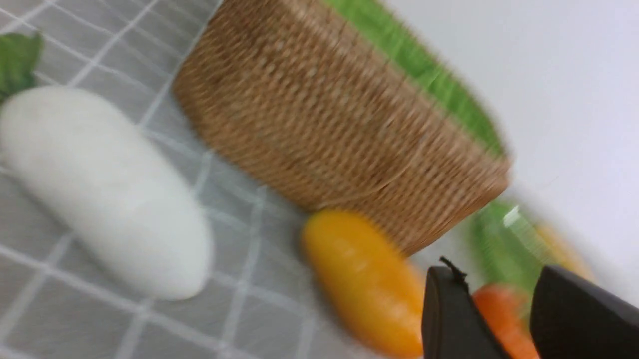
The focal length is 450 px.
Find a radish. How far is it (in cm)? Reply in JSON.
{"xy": [105, 190], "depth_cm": 21.6}
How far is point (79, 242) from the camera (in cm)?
22.6
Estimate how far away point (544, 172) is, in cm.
85.4
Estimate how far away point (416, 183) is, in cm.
32.5
